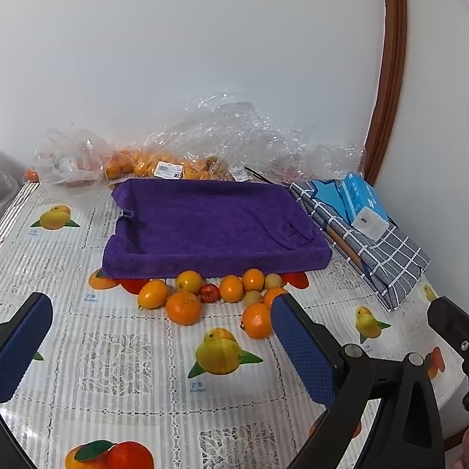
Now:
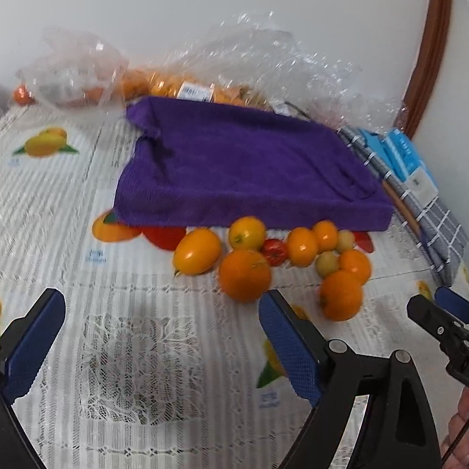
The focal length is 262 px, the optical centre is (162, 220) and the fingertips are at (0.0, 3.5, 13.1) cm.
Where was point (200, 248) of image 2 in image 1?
[154, 292]
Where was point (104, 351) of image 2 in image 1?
[93, 352]
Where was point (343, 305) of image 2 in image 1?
[255, 328]
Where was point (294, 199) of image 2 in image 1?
[230, 254]
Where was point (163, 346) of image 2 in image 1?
[129, 349]
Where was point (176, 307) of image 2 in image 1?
[139, 327]
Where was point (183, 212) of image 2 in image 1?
[145, 269]
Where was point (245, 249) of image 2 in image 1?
[184, 292]
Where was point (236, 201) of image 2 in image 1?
[180, 261]
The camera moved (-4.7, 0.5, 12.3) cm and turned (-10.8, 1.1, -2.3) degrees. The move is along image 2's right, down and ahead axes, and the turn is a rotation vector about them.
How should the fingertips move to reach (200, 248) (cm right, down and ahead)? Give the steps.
Match in image 1: (154, 292)
Lens distortion: small
Corrected for the turn = (154, 292) rotated by (10.8, -1.1, 2.3) degrees = (147, 241)
Shift in x = 147 - 200 = -53 px
Pixels from centre = 147 - 162 = -15 px
Depth = (focal length * move right - pixels from centre * move ahead) / shift = (262 * (-4.7) - (-15) * 12.3) / (-53) = (-1231.4 - (-184.5)) / (-53) = -1046.9 / (-53) = 19.8 cm
Right of the camera = (x - centre x) * depth / focal length = (200 - 162) * 19.8 / 262 = 2.9 cm
Down from the camera = (y - centre y) * depth / focal length = (248 - 220) * 19.8 / 262 = 2.1 cm
Offset = (right, down, depth) - fingertips = (2.9, 2.1, 19.8) - (0.0, 3.5, 13.1) = (2.9, -1.4, 6.7) cm
If I closed now, would that point be between the fingertips? no
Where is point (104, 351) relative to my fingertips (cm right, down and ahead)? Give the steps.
Match in image 1: (93, 352)
Lens distortion: too large to triangulate
Depth by eye ≈ 15.5 cm
Right of the camera ≈ -3.8 cm
Down from the camera ≈ 8.7 cm
Offset = (right, down, depth) - fingertips = (-3.8, 8.7, 15.5) - (0.0, 3.5, 13.1) = (-3.8, 5.2, 2.4) cm
If I closed now, would that point be between the fingertips? no
